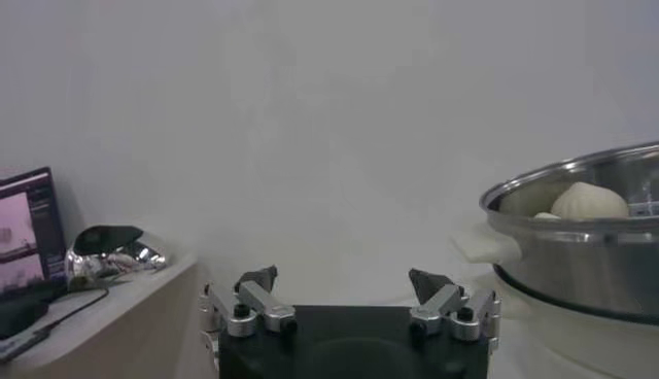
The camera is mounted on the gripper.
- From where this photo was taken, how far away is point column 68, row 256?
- 61.8 centimetres.
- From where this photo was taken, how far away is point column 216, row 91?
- 64.6 centimetres.
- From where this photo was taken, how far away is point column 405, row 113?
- 62.3 centimetres.
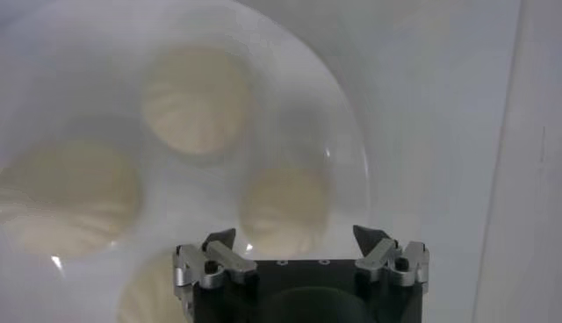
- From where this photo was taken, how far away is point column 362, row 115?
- 27.9 centimetres.
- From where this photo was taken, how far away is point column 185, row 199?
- 23.3 centimetres.
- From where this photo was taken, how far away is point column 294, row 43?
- 24.5 centimetres.
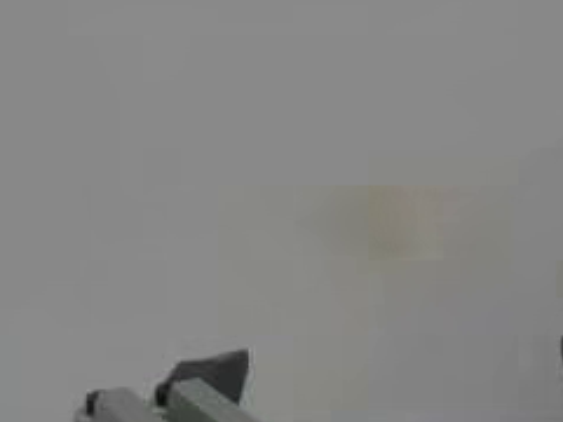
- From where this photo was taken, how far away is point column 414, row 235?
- 65.5 centimetres.
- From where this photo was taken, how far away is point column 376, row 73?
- 64.9 centimetres.
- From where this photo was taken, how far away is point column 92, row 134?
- 63.5 centimetres.
